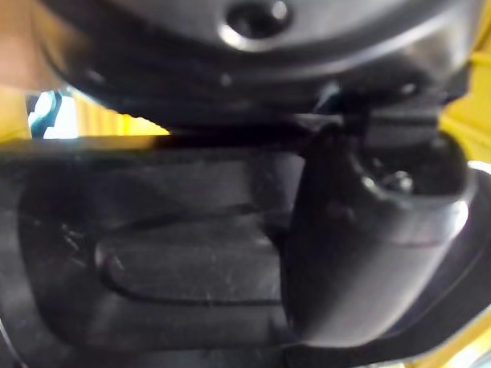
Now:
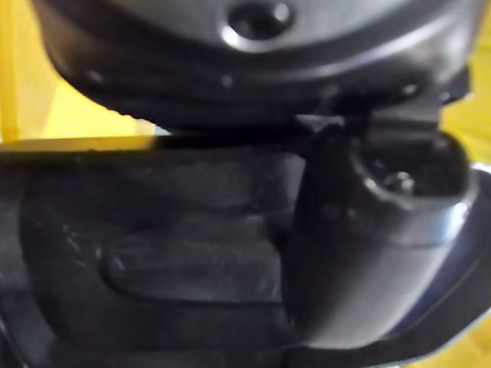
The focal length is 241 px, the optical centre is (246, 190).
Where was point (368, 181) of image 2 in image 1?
on the gripper
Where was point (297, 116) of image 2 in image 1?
on the gripper
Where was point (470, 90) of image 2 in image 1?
on the gripper
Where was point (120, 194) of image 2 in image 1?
moved
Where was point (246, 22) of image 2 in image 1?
on the gripper
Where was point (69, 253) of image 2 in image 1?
moved
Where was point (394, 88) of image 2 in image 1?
on the gripper
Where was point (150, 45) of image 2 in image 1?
on the gripper
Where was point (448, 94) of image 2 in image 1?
on the gripper
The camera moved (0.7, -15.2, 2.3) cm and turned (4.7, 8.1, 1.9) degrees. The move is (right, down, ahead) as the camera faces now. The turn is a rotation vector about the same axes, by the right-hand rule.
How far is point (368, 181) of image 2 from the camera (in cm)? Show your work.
In image 1: it moves with the camera, so can't triangulate
Depth by eye ≈ 4.6 cm
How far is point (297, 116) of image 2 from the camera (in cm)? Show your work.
In image 1: it moves with the camera, so can't triangulate
Depth by eye ≈ 6.0 cm
